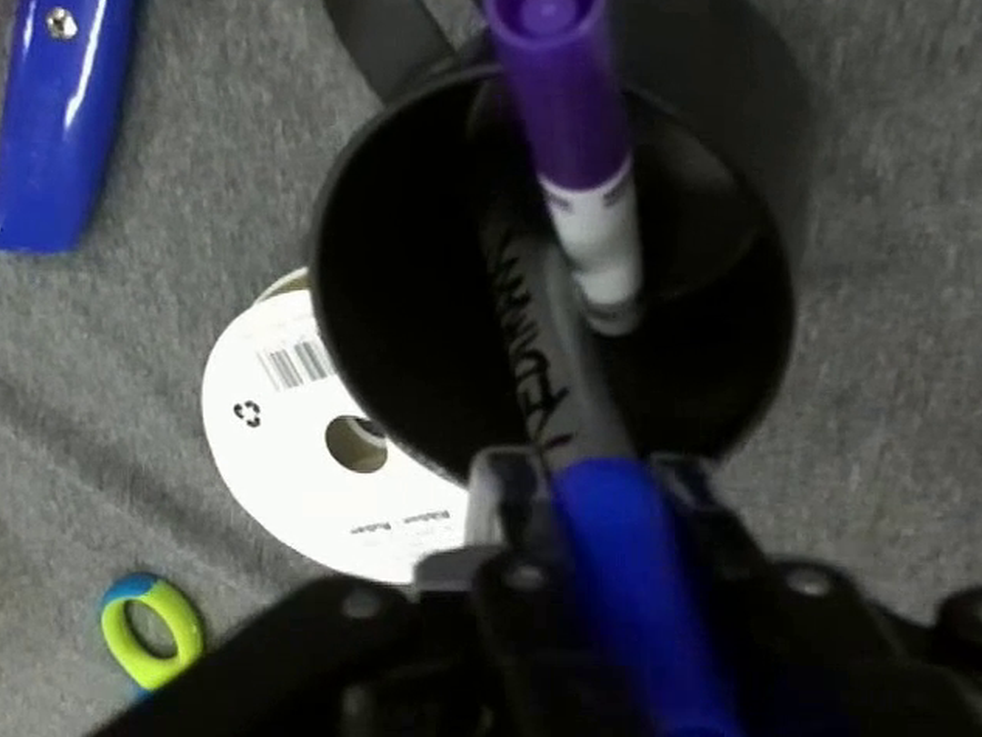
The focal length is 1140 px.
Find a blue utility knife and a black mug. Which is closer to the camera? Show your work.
Blue utility knife: pixel (73, 96), depth ≈ 31.6 cm
Black mug: pixel (405, 255), depth ≈ 22.4 cm
Compare the depths: 22.4 < 31.6
Closer to the camera: black mug
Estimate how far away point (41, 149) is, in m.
0.33
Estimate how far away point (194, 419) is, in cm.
37.9
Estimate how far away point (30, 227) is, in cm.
34.7
